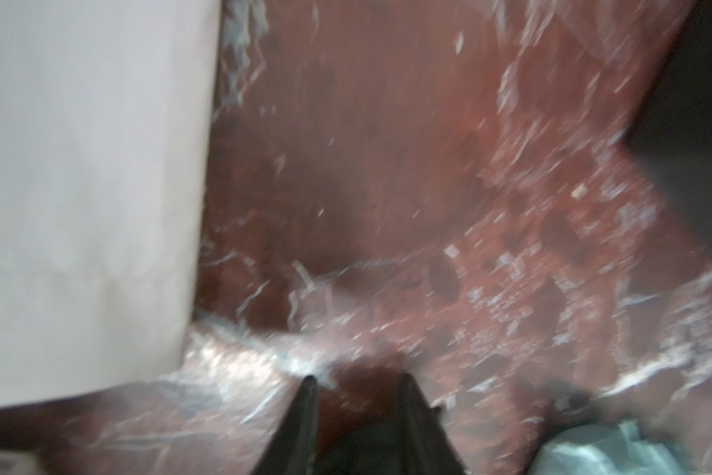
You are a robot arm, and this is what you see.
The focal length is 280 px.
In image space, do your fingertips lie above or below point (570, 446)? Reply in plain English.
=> The fingertips appear above point (570, 446) in the image.
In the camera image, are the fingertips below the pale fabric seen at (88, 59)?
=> Yes.
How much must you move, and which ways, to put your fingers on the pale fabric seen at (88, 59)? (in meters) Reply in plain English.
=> Travel 0.058 meters left, 0.091 meters up and 0.007 meters forward.
